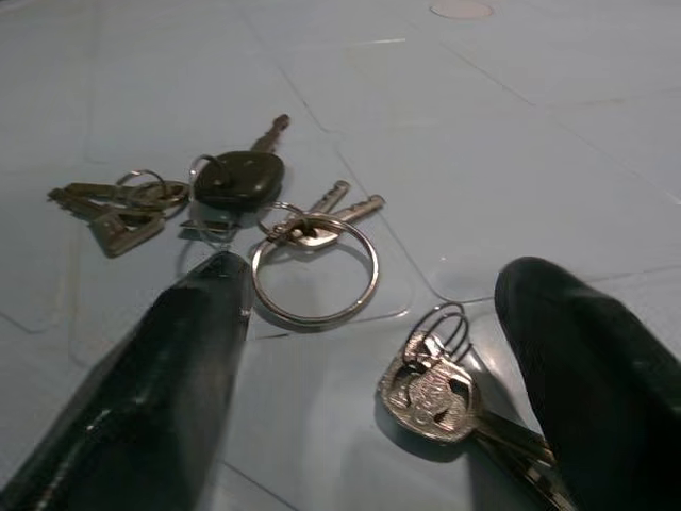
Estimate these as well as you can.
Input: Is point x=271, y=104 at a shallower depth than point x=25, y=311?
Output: No
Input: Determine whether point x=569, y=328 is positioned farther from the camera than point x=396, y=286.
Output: No
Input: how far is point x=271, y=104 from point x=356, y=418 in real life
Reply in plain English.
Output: It comes to 16.5 centimeters.
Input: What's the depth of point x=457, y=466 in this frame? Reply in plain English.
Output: 9.7 centimeters or so.
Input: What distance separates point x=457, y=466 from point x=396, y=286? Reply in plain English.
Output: Around 5.3 centimeters.
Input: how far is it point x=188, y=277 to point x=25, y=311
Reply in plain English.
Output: Looks like 7.8 centimeters.
